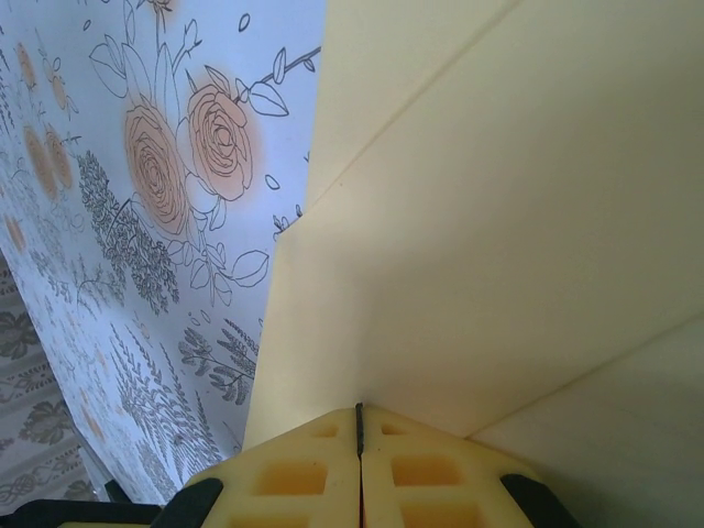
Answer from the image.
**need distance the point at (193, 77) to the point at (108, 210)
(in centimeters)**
Somewhere around 10.0 cm.

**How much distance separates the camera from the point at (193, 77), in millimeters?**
The camera is 97 mm from the point at (193, 77).

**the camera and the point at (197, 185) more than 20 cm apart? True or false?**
False.

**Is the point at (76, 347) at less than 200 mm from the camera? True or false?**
False.

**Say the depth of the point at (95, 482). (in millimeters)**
The camera is 617 mm from the point at (95, 482).

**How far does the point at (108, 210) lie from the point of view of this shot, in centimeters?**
The point at (108, 210) sits about 17.2 cm away.

